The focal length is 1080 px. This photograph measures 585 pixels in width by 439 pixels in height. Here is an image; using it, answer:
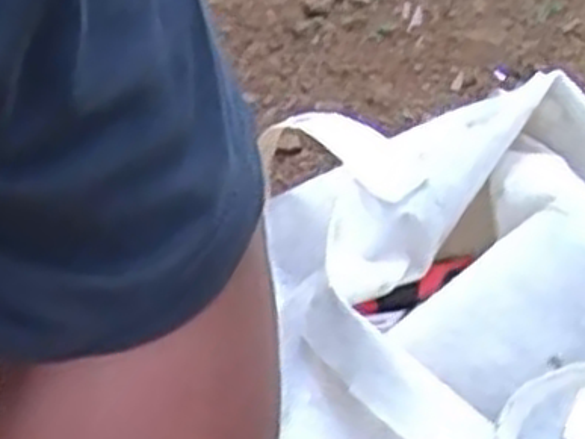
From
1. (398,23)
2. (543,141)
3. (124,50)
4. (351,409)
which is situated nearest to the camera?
(124,50)

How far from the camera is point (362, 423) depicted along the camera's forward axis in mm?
488

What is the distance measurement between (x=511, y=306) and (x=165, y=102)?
0.305 meters

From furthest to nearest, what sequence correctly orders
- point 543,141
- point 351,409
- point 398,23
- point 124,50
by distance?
point 398,23 > point 543,141 > point 351,409 > point 124,50

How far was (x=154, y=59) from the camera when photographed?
0.243 m

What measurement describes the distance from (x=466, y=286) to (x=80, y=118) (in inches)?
12.60

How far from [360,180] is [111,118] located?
12.45 inches

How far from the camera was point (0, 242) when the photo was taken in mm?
240

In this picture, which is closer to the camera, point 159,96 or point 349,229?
point 159,96

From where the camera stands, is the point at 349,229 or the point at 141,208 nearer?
the point at 141,208

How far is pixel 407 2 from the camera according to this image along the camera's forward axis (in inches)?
33.73

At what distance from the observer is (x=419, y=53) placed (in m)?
0.803

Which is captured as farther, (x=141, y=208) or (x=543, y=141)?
(x=543, y=141)

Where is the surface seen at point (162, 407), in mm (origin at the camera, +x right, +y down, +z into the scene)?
(-34, 50, 288)

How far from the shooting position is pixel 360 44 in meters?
0.812

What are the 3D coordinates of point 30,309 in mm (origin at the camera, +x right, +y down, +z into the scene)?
(-61, 21, 253)

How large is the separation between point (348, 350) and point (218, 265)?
20.4 centimetres

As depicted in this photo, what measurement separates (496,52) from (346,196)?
32.8cm

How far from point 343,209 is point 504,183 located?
0.090 metres

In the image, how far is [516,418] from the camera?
0.489 meters

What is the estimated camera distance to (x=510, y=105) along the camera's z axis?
56.1 centimetres

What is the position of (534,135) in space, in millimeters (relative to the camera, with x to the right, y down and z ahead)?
(133, -46, 594)

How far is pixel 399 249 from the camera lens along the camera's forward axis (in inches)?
21.30
